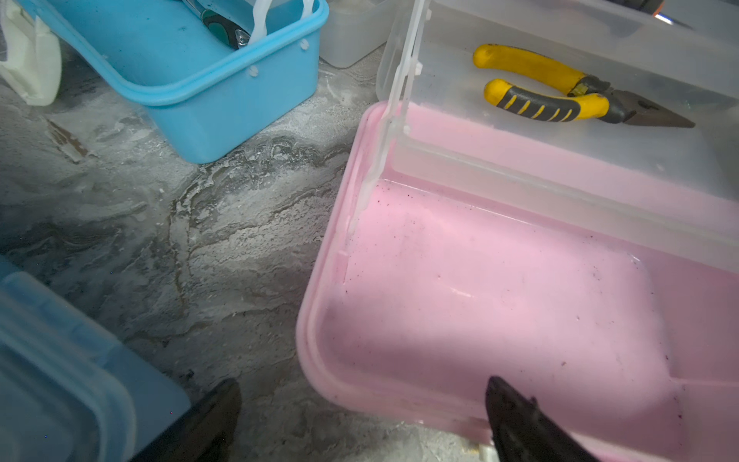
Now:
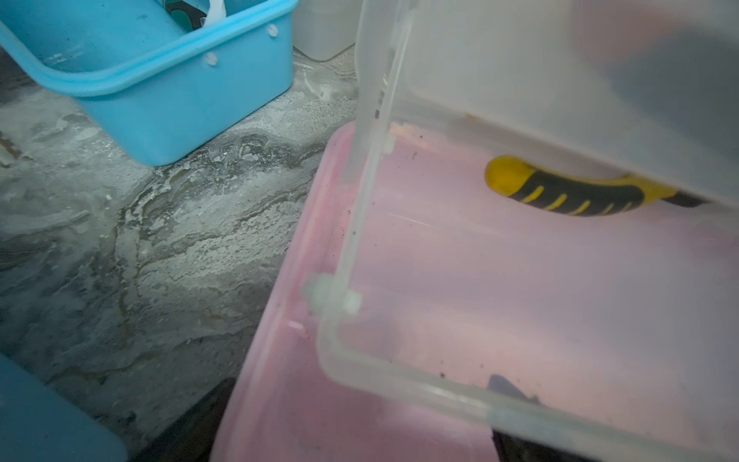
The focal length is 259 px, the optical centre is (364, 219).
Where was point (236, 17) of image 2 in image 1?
[275, 34]
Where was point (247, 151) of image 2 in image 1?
[278, 151]
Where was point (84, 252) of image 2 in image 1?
[144, 237]
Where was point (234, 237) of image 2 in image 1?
[269, 227]
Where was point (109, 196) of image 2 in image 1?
[161, 190]
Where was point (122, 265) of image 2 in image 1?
[176, 249]
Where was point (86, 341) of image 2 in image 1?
[150, 311]
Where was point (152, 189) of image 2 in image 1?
[198, 184]
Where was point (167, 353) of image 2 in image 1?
[216, 323]
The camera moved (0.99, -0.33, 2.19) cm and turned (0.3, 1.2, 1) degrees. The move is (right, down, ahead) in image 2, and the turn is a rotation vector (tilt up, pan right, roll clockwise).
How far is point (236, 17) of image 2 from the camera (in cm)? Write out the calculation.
Same point in image 1: (275, 34)
Lens distortion: small, but non-square pixels can throw off triangulation
Estimated depth ~ 15.9 cm
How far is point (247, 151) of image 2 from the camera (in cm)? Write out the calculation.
Same point in image 1: (278, 151)
Lens distortion: small
Without the rotation = (278, 151) rotated by (-0.3, -1.2, -1) degrees = (271, 154)
Parallax in x = 271 - 247 = 24 px
Pixels from centre = 271 - 364 = -93 px
Depth = (focal length * move right - pixels from centre * move ahead) / parallax = (259 * 0.99 - (-93) * 2.19) / 24 = (256.41 - (-203.67)) / 24 = 460.08 / 24 = 19.2 cm
